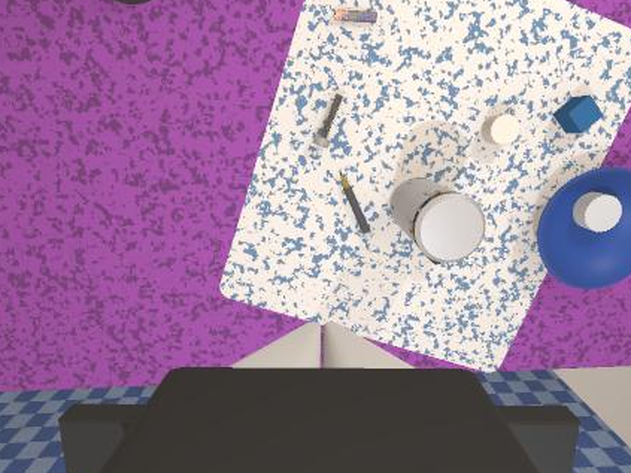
How far do the fingertips need to slide left or right to match up with the can @ x=437, y=220 (centimetres)? Answer: Right: 10.3 centimetres.
Work out how far the battery @ x=355, y=15 is from the camera's viewpoint. Give it in centimetres. Answer: 40.7 centimetres.
In the gripper's frame, what is the left/right and up/down move toward the battery @ x=355, y=15 (centimetres)? Answer: Right: 3.4 centimetres, then up: 19.9 centimetres.
In the wrist-mounted camera's picture, how far above or below the tool's aim does the bolt @ x=328, y=123 appear (centimetres)? Answer: Up: 9.1 centimetres.
